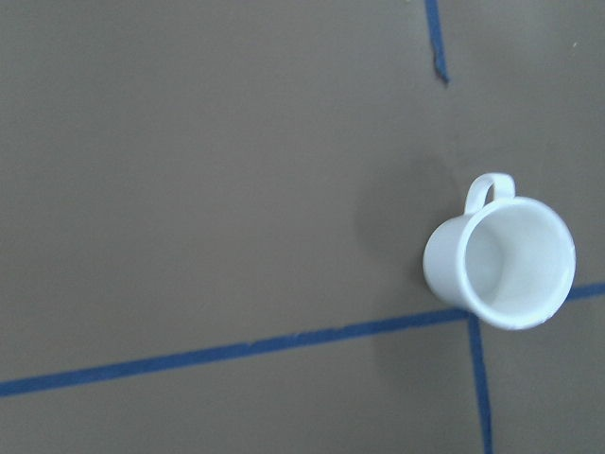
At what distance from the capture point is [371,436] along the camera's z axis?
316mm

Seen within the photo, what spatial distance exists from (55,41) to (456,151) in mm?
303

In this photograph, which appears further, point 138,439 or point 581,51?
point 581,51

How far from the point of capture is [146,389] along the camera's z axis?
0.30 metres

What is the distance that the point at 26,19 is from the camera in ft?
1.01

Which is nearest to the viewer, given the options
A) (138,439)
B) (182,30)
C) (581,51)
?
(138,439)

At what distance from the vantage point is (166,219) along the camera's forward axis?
0.31 meters

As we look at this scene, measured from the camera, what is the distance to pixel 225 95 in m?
0.32

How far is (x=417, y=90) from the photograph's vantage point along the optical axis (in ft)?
1.10

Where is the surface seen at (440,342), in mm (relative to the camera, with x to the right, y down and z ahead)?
(102, 85, 327)

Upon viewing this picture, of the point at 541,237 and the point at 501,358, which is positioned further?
the point at 501,358

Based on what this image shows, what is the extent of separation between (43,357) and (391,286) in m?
0.25

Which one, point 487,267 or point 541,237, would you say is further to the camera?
point 487,267

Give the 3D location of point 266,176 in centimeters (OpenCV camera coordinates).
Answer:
(-2.6, -3.8, 31.9)

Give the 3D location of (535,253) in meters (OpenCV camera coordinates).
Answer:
(0.164, 0.017, 0.309)

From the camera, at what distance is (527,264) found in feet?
1.03

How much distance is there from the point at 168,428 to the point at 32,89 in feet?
0.83

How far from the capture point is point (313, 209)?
0.32 meters

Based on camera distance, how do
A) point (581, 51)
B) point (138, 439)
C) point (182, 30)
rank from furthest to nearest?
point (581, 51), point (182, 30), point (138, 439)

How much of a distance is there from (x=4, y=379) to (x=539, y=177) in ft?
1.35

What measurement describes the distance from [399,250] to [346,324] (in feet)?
0.22

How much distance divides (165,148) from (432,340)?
0.784 feet

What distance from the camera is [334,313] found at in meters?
0.32
